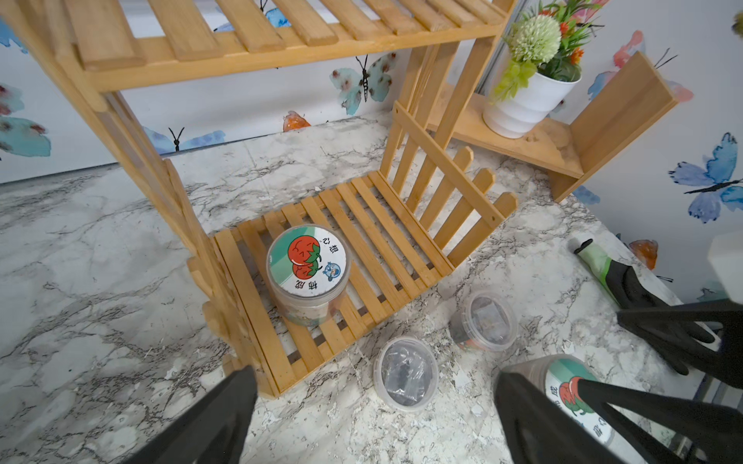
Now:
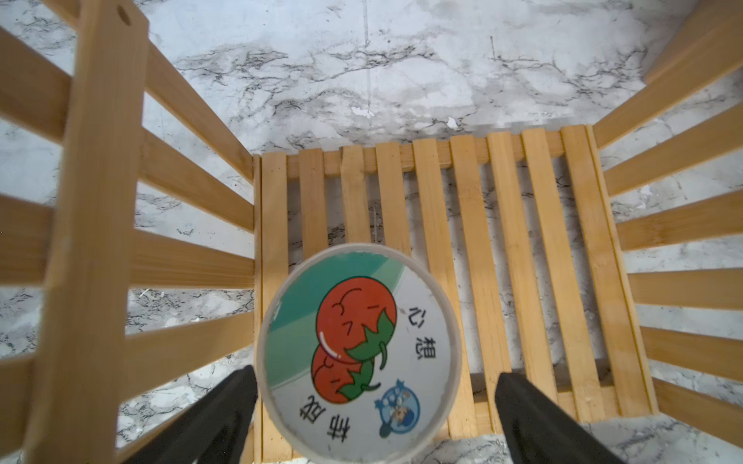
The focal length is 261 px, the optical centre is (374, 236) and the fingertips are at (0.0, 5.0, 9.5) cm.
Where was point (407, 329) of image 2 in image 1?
[324, 246]
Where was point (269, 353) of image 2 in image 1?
[273, 274]
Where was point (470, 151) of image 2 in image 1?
[331, 196]
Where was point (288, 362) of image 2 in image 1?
[283, 273]
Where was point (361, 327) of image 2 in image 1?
[307, 252]
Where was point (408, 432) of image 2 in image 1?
[338, 276]
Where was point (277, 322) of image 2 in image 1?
[272, 262]
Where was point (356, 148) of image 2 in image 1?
[271, 213]
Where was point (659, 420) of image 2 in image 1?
[462, 275]
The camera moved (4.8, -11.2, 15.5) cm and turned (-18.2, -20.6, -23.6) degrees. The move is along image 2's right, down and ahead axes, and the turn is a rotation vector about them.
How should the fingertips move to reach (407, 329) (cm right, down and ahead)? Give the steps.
Same point in image 1: (324, 246)
Lens distortion: small
Corrected for the turn = (324, 246) rotated by (18.2, 20.6, 23.6) degrees = (435, 160)
Disparity in y = 160 - 329 = -169 px
Pixels from centre = 160 - 236 = -76 px
Depth = (focal length * move down - pixels from centre * move ahead) / disparity = (261 * (-11.2) - (-76) * 15.5) / (-169) = (-2923.2 - (-1178)) / (-169) = -1745.2 / (-169) = 10.3 cm
Right of the camera ≈ 1.3 cm
Down from the camera ≈ 3.5 cm
Offset = (right, down, depth) - fingertips = (1.3, 3.5, 10.3) - (0.0, 5.0, 9.5) = (1.3, -1.5, 0.8) cm
If I closed now, would that point be between the fingertips? maybe
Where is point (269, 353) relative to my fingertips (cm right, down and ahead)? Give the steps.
Same point in image 1: (273, 274)
Lens distortion: small
Corrected for the turn = (273, 274) rotated by (18.2, 20.6, 23.6) degrees = (379, 169)
Disparity in y = 169 - 353 = -184 px
Pixels from centre = 169 - 236 = -67 px
Depth = (focal length * move down - pixels from centre * move ahead) / disparity = (261 * (-11.2) - (-67) * 15.5) / (-184) = (-2923.2 - (-1038.5)) / (-184) = -1884.7 / (-184) = 10.2 cm
Right of the camera ≈ -4.2 cm
Down from the camera ≈ 4.3 cm
Offset = (right, down, depth) - fingertips = (-4.2, 4.3, 10.2) - (0.0, 5.0, 9.5) = (-4.2, -0.7, 0.7) cm
If I closed now, would that point be between the fingertips? maybe
